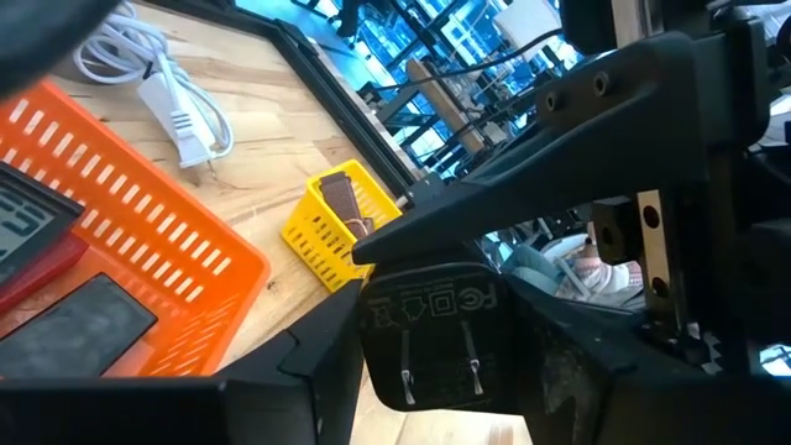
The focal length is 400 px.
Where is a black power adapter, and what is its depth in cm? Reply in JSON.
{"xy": [435, 324], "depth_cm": 8.8}
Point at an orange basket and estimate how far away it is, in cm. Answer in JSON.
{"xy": [136, 235], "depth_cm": 20.6}
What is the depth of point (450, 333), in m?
0.088
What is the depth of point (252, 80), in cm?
46.6
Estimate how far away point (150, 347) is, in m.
0.198
